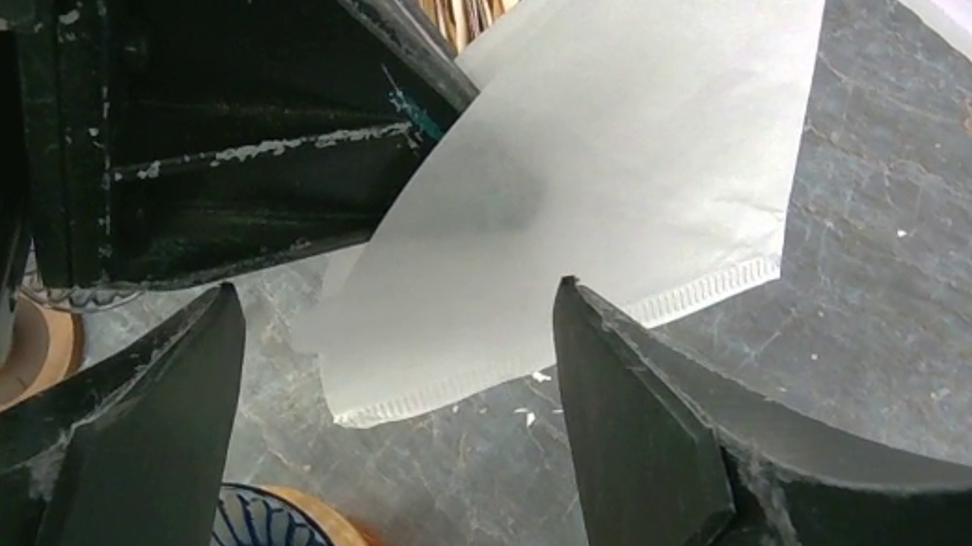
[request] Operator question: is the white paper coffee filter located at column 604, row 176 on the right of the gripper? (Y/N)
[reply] Y
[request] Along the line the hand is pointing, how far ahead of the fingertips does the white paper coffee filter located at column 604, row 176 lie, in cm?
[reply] Moving straight along its axis, the tool tip reaches the level of the white paper coffee filter located at column 604, row 176 after 1.4 cm.
